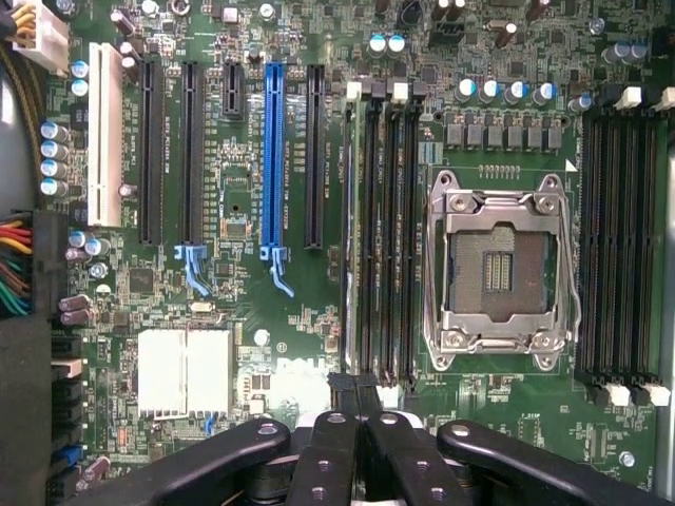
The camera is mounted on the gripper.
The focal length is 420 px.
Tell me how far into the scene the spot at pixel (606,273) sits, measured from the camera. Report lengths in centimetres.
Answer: around 21.7 cm
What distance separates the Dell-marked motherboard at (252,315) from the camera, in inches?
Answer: around 8.5 in
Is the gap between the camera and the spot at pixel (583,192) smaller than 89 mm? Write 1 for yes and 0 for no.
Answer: 0
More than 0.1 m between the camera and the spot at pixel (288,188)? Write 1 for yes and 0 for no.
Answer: 1
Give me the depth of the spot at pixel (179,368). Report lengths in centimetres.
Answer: around 20.4 cm
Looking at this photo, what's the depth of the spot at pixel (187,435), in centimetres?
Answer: around 21.5 cm
